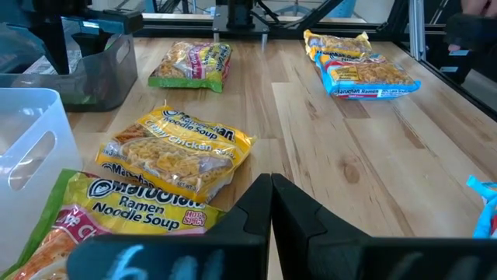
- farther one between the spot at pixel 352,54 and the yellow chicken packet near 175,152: The spot at pixel 352,54.
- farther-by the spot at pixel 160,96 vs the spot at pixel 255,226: 12.6 in.
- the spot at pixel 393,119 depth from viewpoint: 14.1 in.
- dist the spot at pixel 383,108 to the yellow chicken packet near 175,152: 12.2 in.
